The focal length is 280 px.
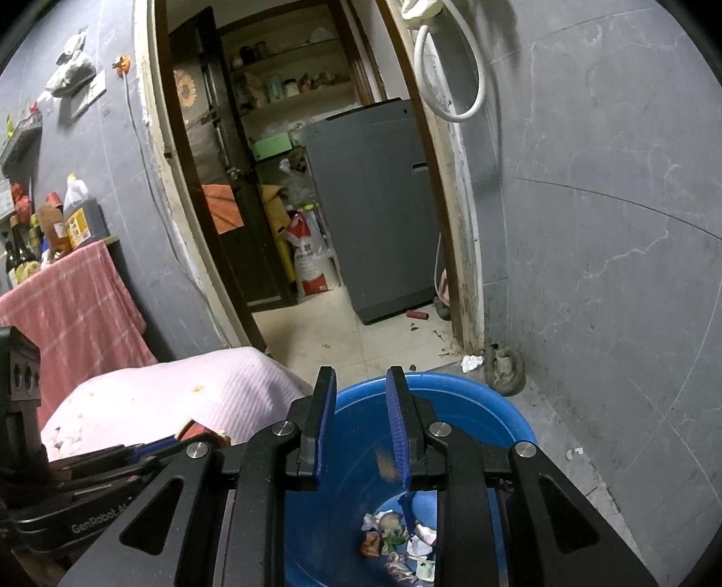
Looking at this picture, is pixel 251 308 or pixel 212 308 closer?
pixel 212 308

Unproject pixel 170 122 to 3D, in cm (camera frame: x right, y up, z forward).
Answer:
(-52.5, 48.1, 54.7)

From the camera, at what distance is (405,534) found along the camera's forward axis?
0.323m

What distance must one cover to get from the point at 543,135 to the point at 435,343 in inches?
31.04

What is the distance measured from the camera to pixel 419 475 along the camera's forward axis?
6.3 cm

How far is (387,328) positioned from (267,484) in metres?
1.144

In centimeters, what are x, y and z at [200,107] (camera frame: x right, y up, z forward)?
(-87.6, 103.3, 112.2)

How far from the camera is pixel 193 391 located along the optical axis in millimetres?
245

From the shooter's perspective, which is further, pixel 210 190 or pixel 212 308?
pixel 210 190

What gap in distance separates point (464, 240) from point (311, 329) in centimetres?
86.4

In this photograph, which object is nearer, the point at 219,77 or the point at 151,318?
the point at 151,318

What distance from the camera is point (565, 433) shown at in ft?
1.716

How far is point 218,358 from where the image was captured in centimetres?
30.4

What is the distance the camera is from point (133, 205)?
56.5 cm

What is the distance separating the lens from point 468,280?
0.788 meters

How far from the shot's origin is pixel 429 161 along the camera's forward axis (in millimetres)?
730

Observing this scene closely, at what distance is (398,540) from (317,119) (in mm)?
2072
